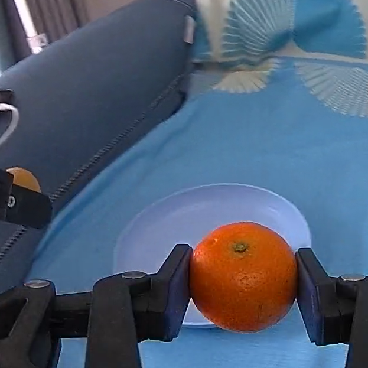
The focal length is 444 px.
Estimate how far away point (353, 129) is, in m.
0.60
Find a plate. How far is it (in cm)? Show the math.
Location: (190, 212)
Edges: (118, 238), (299, 210)
Size in pixels = sqrt((299 - 118)^2 + (238 - 210)^2) = 183 px
Actual size ≈ 19.1 cm
Distance = focal length * actual size / size in pixels = 444 * 19.1 / 183 = 46.3 cm
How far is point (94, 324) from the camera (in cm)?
7.5
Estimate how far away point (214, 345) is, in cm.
35.5
